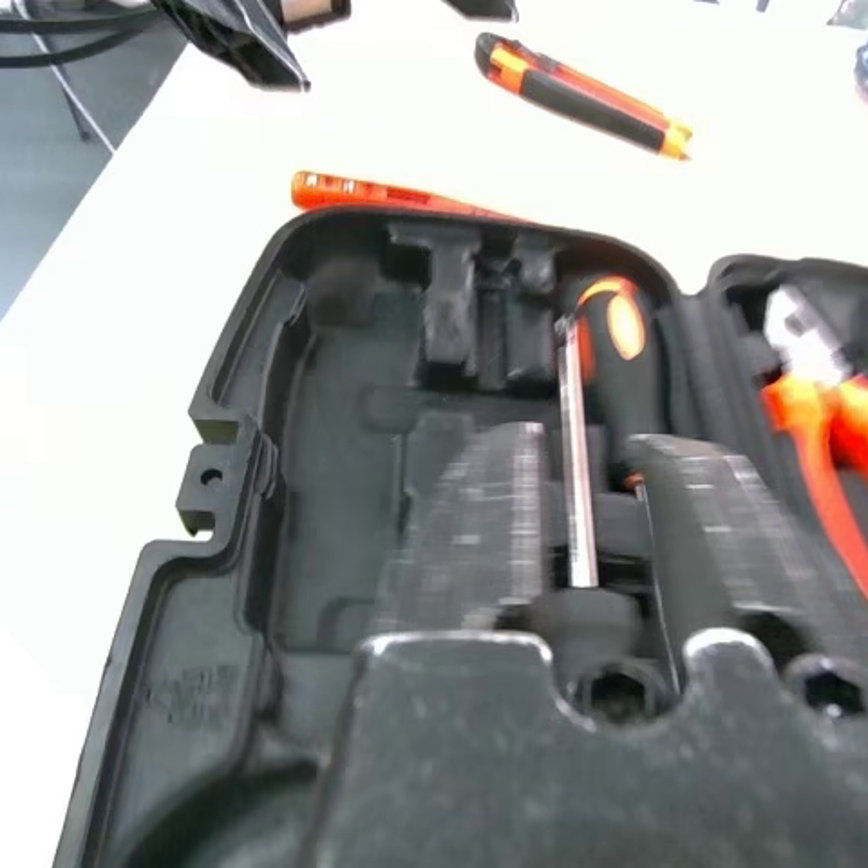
the orange-and-black utility knife at (x=541, y=80) actual length = 13 cm
